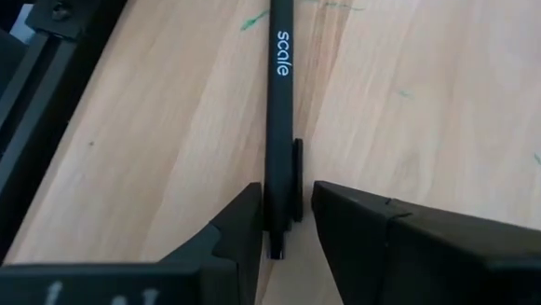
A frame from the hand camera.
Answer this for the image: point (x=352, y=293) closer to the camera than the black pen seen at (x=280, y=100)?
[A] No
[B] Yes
[B]
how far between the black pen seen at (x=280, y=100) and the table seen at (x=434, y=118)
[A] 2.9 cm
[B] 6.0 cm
[B]
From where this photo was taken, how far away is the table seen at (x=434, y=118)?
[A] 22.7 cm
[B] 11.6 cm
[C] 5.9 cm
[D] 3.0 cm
[B]
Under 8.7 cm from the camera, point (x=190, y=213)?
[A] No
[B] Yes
[A]
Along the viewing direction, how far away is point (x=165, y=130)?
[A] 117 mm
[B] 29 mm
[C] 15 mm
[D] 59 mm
[A]
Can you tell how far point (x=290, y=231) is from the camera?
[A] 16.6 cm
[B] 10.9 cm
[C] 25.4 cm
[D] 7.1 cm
[B]
